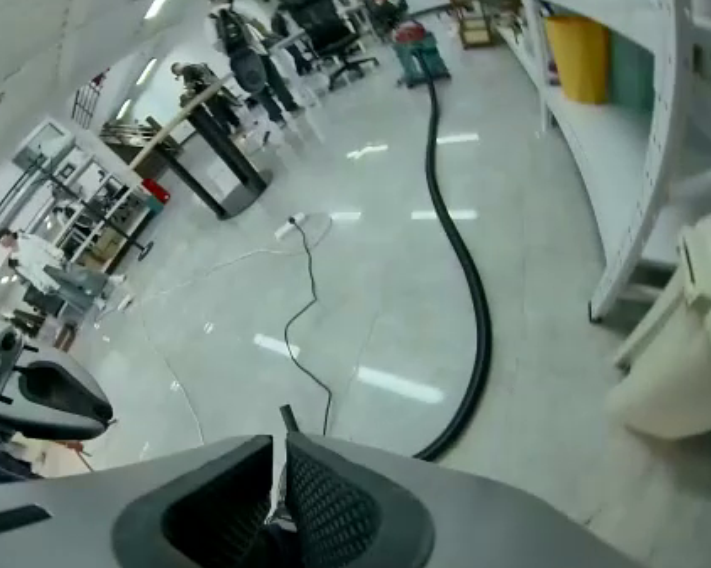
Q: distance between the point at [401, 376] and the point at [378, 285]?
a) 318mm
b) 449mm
a
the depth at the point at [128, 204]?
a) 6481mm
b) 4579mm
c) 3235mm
c
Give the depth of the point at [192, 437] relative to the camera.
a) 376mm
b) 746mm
b
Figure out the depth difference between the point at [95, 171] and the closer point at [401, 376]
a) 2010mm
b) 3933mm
a
